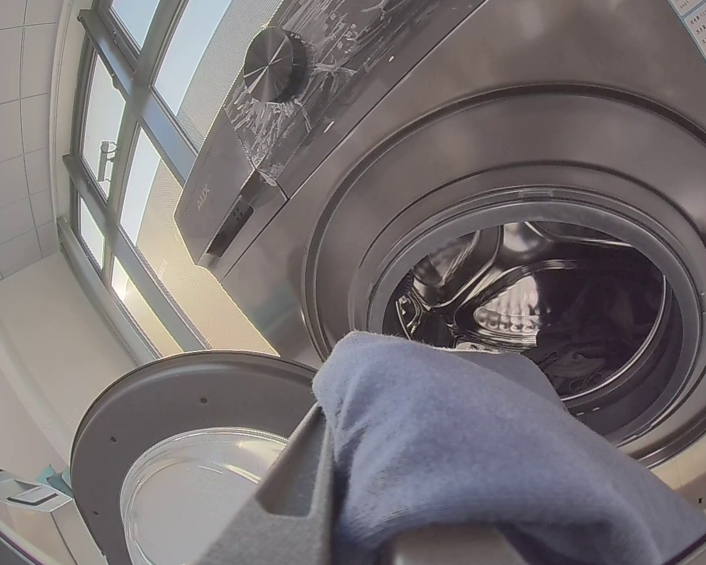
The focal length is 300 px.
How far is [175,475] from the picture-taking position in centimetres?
27.9

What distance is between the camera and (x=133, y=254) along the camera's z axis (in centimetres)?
235.9

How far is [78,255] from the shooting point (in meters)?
2.805

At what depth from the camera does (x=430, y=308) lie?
2.085 ft

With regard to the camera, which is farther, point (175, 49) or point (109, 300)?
point (109, 300)

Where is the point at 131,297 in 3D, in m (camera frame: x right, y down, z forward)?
(-2.384, 0.226, 2.829)

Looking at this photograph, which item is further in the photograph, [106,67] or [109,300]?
[109,300]

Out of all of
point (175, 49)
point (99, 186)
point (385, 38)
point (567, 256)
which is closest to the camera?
point (385, 38)

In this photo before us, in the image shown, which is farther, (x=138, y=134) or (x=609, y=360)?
(x=138, y=134)

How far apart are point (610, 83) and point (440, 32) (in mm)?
107

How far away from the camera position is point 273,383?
1.067 ft

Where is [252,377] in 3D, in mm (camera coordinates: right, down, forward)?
(-110, 107, 320)

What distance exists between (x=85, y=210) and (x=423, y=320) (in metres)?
3.533

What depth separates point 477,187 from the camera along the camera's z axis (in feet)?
0.645

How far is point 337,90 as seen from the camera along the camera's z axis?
18.6cm

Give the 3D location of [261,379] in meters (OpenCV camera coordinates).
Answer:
(-0.099, 0.108, 0.323)

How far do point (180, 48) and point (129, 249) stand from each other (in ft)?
6.365

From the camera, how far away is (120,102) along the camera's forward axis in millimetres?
1366

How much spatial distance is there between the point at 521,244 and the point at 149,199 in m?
2.190

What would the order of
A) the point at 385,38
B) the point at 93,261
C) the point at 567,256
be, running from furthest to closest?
the point at 93,261, the point at 567,256, the point at 385,38

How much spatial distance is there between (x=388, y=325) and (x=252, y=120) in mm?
244

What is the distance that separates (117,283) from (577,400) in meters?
3.962

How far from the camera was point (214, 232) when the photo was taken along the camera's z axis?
33.0 centimetres
